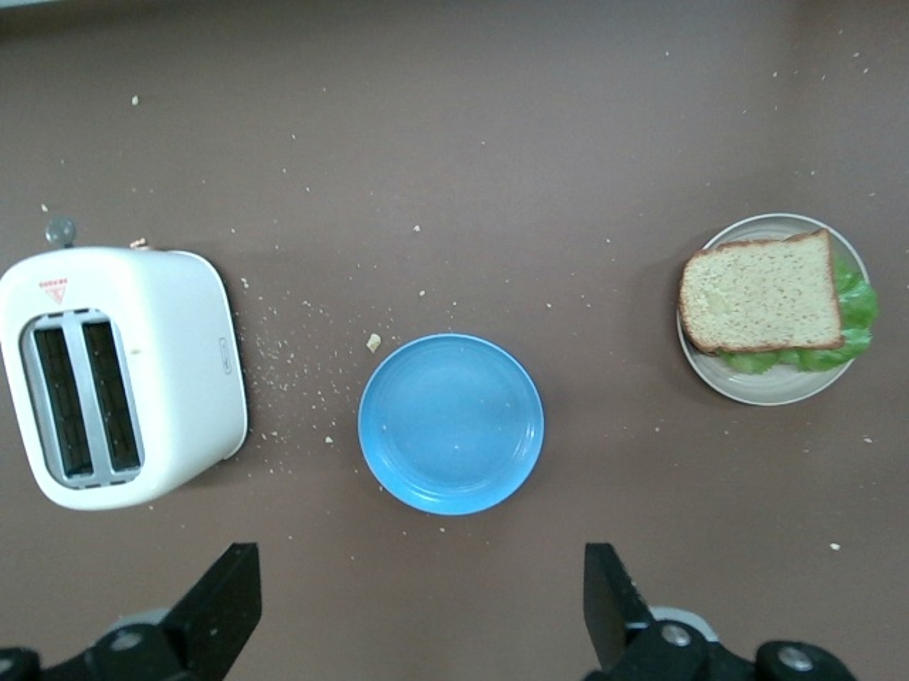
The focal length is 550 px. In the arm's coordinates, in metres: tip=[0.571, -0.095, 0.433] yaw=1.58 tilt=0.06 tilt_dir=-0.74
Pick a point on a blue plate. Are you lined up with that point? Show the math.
Blue plate: at (449, 407)
Spot straight below the gripper: (467, 351)
Error right in the image ≈ -0.021 m
Error up in the image ≈ -0.062 m
Image right, in the arm's axes = (cos(yaw), sin(yaw)) = (cos(1.58), sin(1.58)) = (-0.009, 1.000)
Image up, in the arm's axes = (-sin(yaw), cos(yaw)) = (-1.000, -0.009)
Move = error right × image right + error up × image up = -0.021 × (-0.009, 1.000) + (-0.062) × (-1.000, -0.009) = (0.062, -0.020) m
Goal = tip + move = (0.571, -0.095) + (0.062, -0.020) = (0.633, -0.115) m
Length of the move = √(0.062² + (-0.020)²) = 0.065 m
Lined up (within 0.02 m)? 0.065 ≥ 0.02, so no
